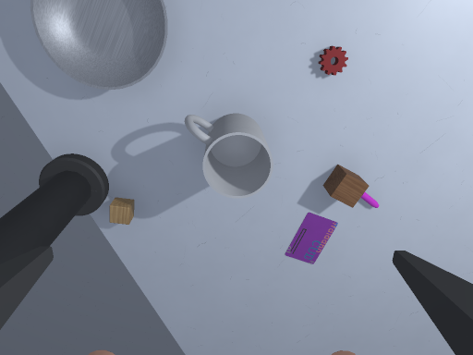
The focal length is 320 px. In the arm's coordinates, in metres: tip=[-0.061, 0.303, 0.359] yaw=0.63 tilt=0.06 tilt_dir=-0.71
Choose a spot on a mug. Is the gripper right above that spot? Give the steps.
Mug: at (234, 155)
Spot straight below the gripper: (224, 90)
Gap right in the picture ≈ 0.014 m
Gap up in the picture ≈ -0.088 m
Picture right, in the arm's axes = (cos(yaw), sin(yaw)) = (cos(0.63), sin(0.63)) = (0.808, 0.589)
Picture up, in the arm's axes = (-sin(yaw), cos(yaw)) = (-0.589, 0.808)
Move = gap right × picture right + gap up × picture up = 0.014 × (0.808, 0.589) + (-0.088) × (-0.589, 0.808) = (0.063, -0.063) m
Target = tip + move = (-0.061, 0.303) + (0.063, -0.063) = (0.002, 0.240) m
Length of the move = √(0.063² + (-0.063)²) = 0.089 m
Lined up (within 0.02 m)? 0.089 ≥ 0.02, so no
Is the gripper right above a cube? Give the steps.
Cube: at (345, 186)
Spot straight below the gripper: (224, 90)
Gap right in the picture ≈ 0.167 m
Gap up in the picture ≈ -0.118 m
Picture right, in the arm's axes = (cos(yaw), sin(yaw)) = (cos(0.63), sin(0.63)) = (0.808, 0.589)
Picture up, in the arm's axes = (-sin(yaw), cos(yaw)) = (-0.589, 0.808)
Move = gap right × picture right + gap up × picture up = 0.167 × (0.808, 0.589) + (-0.118) × (-0.589, 0.808) = (0.204, 0.003) m
Target = tip + move = (-0.061, 0.303) + (0.204, 0.003) = (0.143, 0.306) m
Length of the move = √(0.204² + 0.003²) = 0.204 m
Lined up (within 0.02 m)? 0.204 ≥ 0.02, so no
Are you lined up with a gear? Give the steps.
Gear: at (337, 63)
Spot straight below the gripper: (224, 90)
Gap right in the picture ≈ 0.141 m
Gap up in the picture ≈ 0.039 m
Picture right, in the arm's axes = (cos(yaw), sin(yaw)) = (cos(0.63), sin(0.63)) = (0.808, 0.589)
Picture up, in the arm's axes = (-sin(yaw), cos(yaw)) = (-0.589, 0.808)
Move = gap right × picture right + gap up × picture up = 0.141 × (0.808, 0.589) + 0.039 × (-0.589, 0.808) = (0.091, 0.115) m
Target = tip + move = (-0.061, 0.303) + (0.091, 0.115) = (0.030, 0.418) m
Length of the move = √(0.091² + 0.115²) = 0.147 m
Lined up (within 0.02 m)? 0.147 ≥ 0.02, so no
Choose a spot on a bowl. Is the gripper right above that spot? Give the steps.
Bowl: at (103, 38)
Spot straight below the gripper: (224, 90)
Gap right in the picture ≈ -0.148 m
Gap up in the picture ≈ 0.060 m
Picture right, in the arm's axes = (cos(yaw), sin(yaw)) = (cos(0.63), sin(0.63)) = (0.808, 0.589)
Picture up, in the arm's axes = (-sin(yaw), cos(yaw)) = (-0.589, 0.808)
Move = gap right × picture right + gap up × picture up = -0.148 × (0.808, 0.589) + 0.060 × (-0.589, 0.808) = (-0.155, -0.039) m
Target = tip + move = (-0.061, 0.303) + (-0.155, -0.039) = (-0.216, 0.264) m
Length of the move = √((-0.155)² + (-0.039)²) = 0.160 m
Lined up (within 0.02 m)? 0.160 ≥ 0.02, so no
